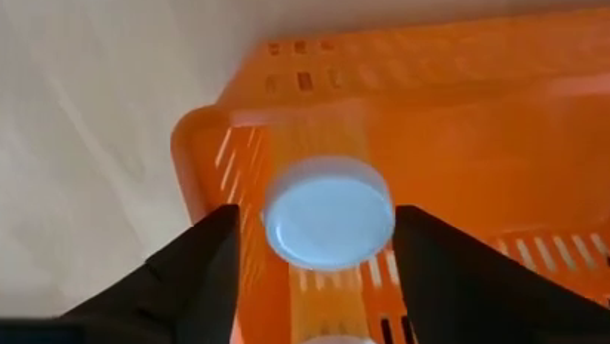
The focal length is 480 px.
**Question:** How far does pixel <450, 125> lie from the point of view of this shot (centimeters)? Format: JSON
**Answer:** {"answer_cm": 15.8}

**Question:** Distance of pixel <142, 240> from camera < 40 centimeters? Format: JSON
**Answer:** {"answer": true}

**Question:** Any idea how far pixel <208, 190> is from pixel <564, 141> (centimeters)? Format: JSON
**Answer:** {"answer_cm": 12.9}

